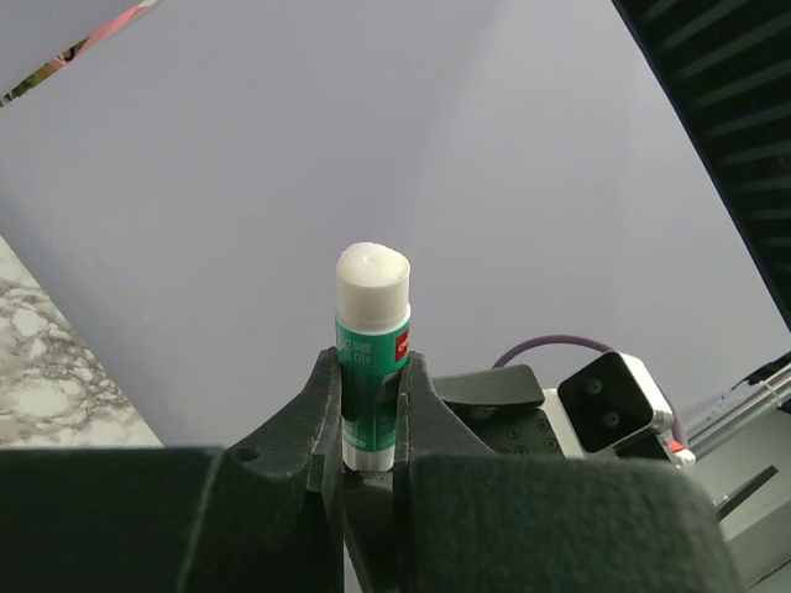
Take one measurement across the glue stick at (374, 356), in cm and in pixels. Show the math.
Real span ~ 1.8 cm
Edge pixels: (339, 356), (406, 356)
Span in the image = 406 - 339 = 67 px
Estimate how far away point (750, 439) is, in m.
3.003
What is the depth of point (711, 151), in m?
2.335
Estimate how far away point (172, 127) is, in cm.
72.0
